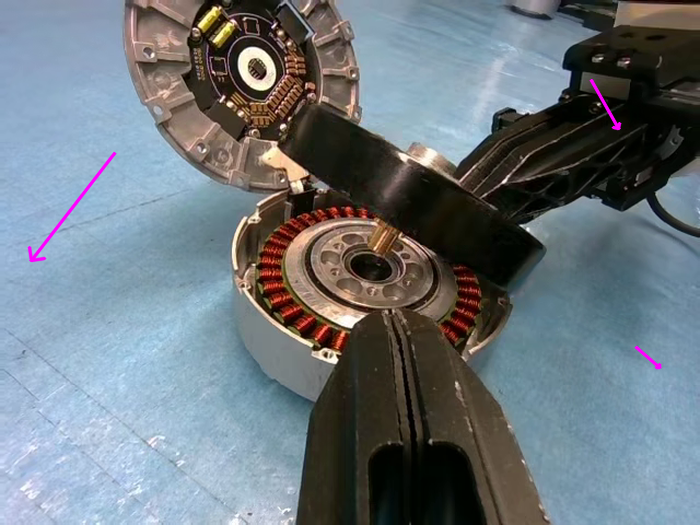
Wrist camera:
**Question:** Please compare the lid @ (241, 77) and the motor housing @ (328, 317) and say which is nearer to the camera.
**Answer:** The motor housing

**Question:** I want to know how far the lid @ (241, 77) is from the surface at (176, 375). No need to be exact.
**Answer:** Roughly 105 mm

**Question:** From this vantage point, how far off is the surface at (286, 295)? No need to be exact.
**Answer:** Roughly 127 mm

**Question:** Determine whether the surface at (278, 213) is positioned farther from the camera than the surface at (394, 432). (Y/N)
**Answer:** Y

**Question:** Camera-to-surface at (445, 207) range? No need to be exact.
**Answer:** Roughly 105 mm

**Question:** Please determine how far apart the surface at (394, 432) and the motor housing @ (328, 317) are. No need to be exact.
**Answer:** Roughly 60 mm

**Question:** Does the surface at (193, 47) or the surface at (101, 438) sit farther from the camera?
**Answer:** The surface at (193, 47)

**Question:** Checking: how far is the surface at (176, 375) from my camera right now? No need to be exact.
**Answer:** Roughly 134 mm

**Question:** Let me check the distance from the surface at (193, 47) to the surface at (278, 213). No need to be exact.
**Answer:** Roughly 61 mm

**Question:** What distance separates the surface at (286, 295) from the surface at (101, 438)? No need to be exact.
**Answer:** Roughly 62 mm

